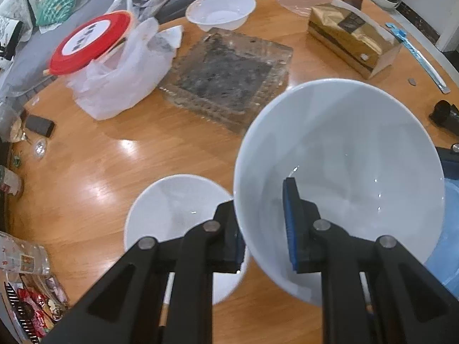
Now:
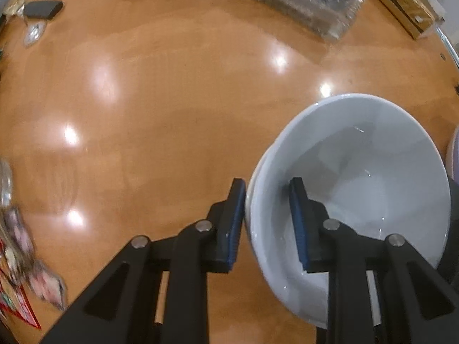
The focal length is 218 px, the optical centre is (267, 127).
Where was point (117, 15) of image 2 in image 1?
[90, 139]
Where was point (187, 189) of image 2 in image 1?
hidden
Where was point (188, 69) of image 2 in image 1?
[136, 187]
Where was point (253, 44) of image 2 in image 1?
[178, 158]
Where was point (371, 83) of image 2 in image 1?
hidden
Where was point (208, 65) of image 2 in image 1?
[148, 182]
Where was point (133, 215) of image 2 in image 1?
hidden
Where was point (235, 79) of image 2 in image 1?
hidden
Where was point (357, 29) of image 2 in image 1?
hidden
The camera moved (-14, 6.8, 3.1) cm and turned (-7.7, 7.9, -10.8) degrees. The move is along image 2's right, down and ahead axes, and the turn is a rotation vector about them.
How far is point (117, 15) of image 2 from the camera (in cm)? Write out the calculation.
Same point in image 1: (90, 139)
Lens distortion: too large to triangulate
Depth ≈ 19.7 cm
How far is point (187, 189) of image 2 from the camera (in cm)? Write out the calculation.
Same point in image 1: hidden, so can't triangulate
Depth ≈ 15.6 cm
